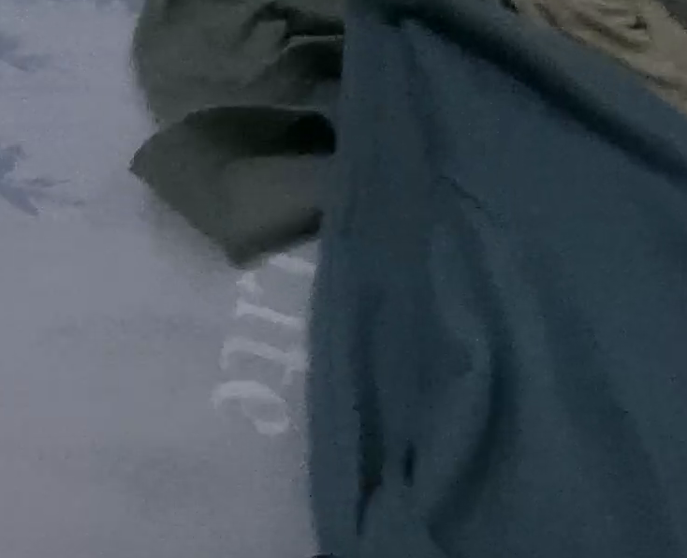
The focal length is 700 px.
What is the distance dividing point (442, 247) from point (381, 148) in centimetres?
4.0

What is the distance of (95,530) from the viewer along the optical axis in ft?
0.43

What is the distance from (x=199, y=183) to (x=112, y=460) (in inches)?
3.36

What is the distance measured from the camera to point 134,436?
0.15m

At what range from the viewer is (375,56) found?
0.25m

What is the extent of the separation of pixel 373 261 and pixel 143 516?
92 millimetres

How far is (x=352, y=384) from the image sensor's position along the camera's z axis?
0.534 feet

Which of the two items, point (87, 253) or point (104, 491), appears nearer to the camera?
point (104, 491)

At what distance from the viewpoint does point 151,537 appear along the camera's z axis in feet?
0.44

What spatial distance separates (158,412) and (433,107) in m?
0.15

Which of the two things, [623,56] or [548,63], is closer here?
[548,63]

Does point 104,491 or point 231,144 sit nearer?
point 104,491

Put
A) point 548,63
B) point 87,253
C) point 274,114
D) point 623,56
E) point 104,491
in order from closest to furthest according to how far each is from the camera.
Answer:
point 104,491 < point 87,253 < point 274,114 < point 548,63 < point 623,56

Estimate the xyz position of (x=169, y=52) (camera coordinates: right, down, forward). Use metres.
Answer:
(-0.066, -0.086, 0.246)

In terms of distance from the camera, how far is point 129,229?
0.623ft

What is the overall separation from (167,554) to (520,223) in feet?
0.51

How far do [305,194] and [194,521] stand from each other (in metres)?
0.10

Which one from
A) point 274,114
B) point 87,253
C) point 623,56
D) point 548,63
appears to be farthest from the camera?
point 623,56

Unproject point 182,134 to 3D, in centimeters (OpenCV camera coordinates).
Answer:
(-4.7, -4.3, 19.6)

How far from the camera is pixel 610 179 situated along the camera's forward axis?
26.3 centimetres

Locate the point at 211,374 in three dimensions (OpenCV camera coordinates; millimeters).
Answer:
(-32, 23, 167)

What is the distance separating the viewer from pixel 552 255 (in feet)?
0.73

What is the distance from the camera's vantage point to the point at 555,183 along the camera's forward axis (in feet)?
0.82
